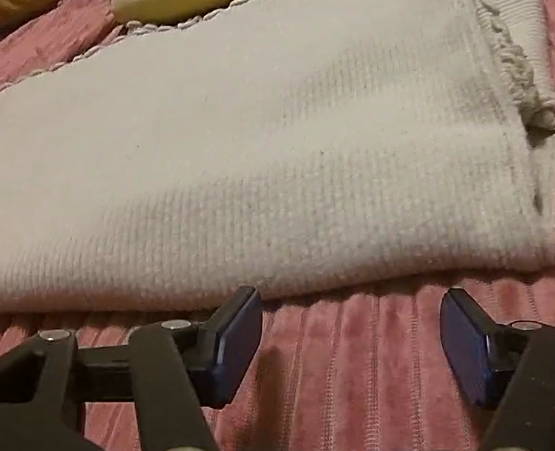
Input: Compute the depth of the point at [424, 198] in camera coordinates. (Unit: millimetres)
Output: about 178 millimetres
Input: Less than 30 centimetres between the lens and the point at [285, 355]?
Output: yes
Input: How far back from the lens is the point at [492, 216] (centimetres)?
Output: about 17 centimetres
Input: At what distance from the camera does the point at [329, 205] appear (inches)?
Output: about 7 inches
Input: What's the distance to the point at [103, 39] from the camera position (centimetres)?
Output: about 53 centimetres
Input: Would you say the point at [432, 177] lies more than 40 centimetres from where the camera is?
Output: no
